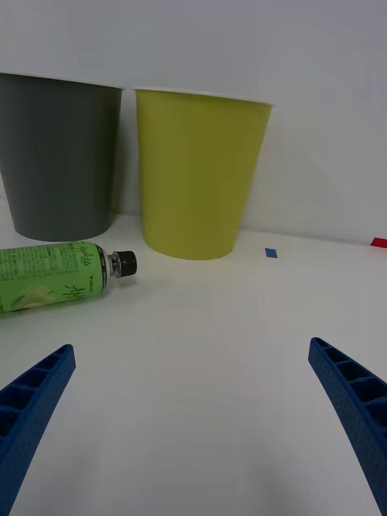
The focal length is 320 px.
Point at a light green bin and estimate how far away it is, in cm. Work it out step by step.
Position in the image: (201, 173)
Opposite edges: (186, 259), (204, 95)
Size in pixels = sqrt((204 - 186)^2 + (259 - 95)^2) = 165 px
Physical size ≈ 22.9 cm
Depth = focal length * physical size / size in pixels = 320 * 22.9 / 165 = 44.4 cm
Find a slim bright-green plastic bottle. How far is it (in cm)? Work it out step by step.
Position in the image: (56, 276)
Opposite edges: (64, 242), (70, 301)
Size in pixels = sqrt((70 - 64)^2 + (301 - 242)^2) = 59 px
Physical size ≈ 6.4 cm
Depth = focal length * physical size / size in pixels = 320 * 6.4 / 59 = 34.7 cm
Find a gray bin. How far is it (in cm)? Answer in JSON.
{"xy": [59, 157], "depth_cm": 43.5}
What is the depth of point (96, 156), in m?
0.466
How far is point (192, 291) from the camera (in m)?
0.409
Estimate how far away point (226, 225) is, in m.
0.483
